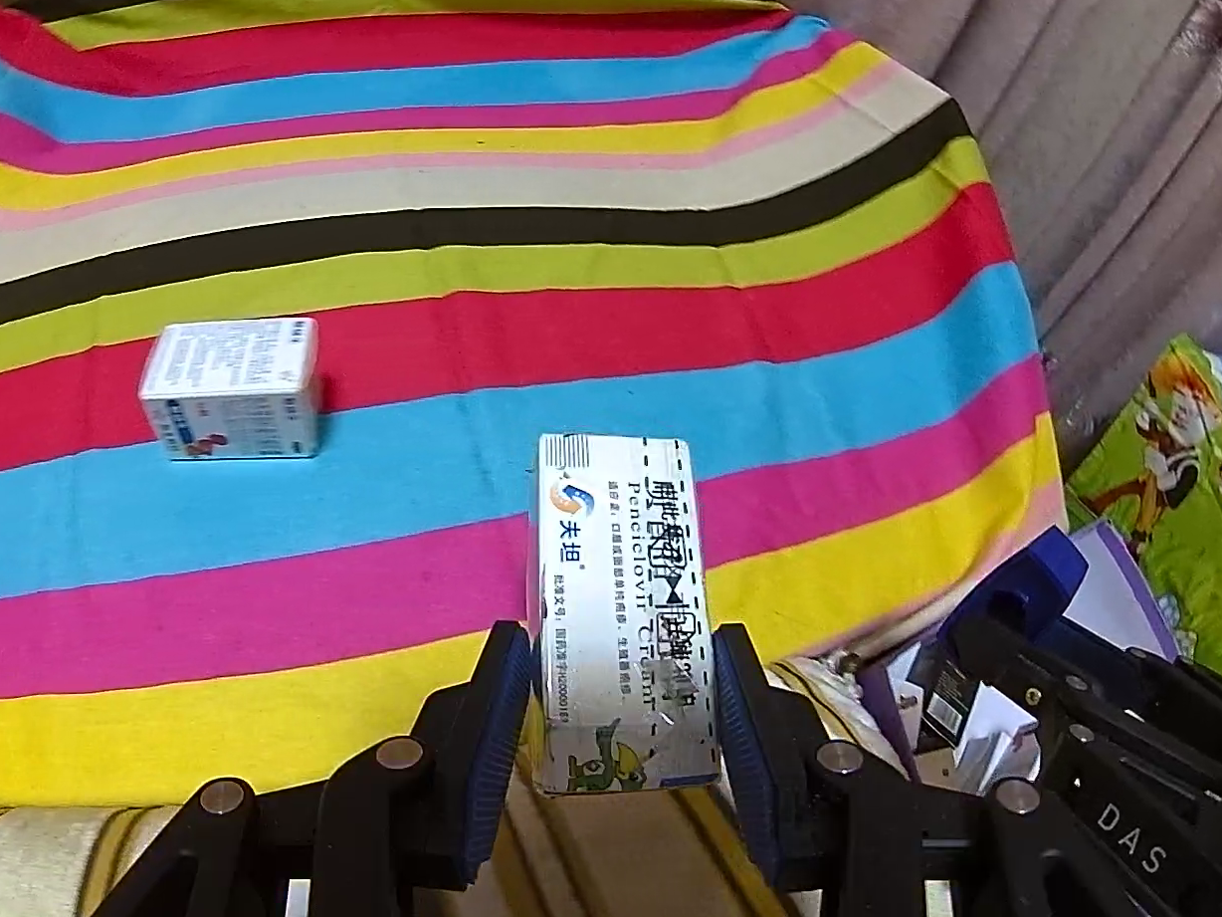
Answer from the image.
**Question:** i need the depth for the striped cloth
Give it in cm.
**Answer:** Approx. 36.4 centimetres.

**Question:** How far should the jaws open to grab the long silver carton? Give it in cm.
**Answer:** Approx. 3.2 centimetres.

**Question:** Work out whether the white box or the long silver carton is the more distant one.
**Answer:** The white box.

